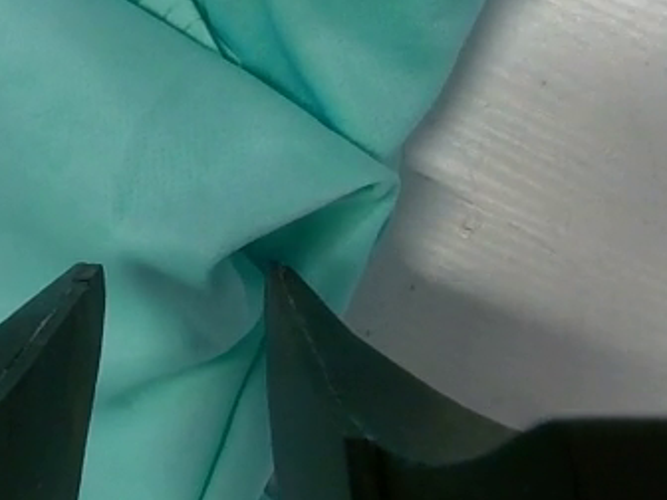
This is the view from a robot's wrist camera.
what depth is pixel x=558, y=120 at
~17.4 centimetres.

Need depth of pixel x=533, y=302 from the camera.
~18.5 centimetres.

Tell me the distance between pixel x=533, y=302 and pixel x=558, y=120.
~4.2 centimetres.

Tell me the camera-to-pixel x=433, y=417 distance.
~8.2 centimetres.

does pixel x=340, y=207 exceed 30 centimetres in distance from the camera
No.

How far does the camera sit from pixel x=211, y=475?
~18.7 centimetres.

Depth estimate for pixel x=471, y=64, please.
~17.8 centimetres.

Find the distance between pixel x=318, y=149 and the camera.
~15.7 centimetres.

